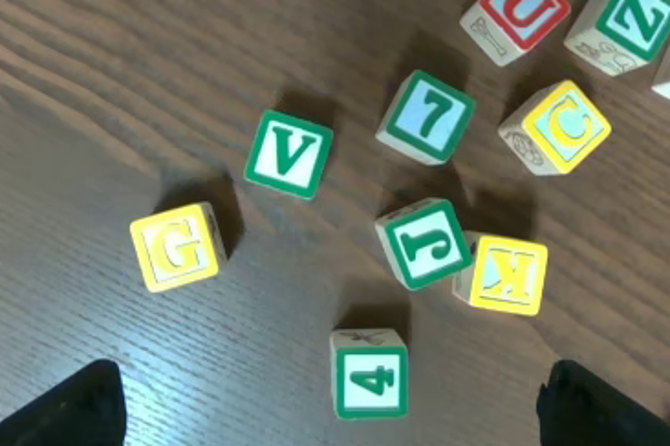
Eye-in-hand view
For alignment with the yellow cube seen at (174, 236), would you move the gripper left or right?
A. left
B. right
A. left

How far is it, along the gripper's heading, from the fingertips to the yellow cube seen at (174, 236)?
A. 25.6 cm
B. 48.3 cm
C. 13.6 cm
C. 13.6 cm

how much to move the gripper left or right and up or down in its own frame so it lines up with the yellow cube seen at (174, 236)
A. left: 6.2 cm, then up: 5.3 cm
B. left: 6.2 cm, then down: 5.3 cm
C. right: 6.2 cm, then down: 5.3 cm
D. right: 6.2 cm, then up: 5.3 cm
B. left: 6.2 cm, then down: 5.3 cm

